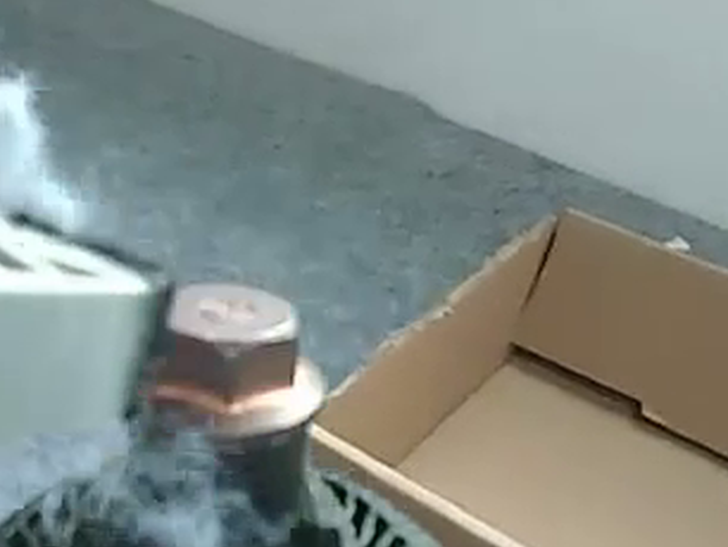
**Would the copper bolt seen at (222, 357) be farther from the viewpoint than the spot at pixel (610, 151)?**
No

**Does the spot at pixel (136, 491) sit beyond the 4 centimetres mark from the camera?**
Yes

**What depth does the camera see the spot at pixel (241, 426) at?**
Approximately 0.098 metres

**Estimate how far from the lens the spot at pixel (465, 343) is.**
Approximately 0.342 metres

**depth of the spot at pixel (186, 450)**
Approximately 0.099 metres

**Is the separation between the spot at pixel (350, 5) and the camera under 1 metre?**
Yes

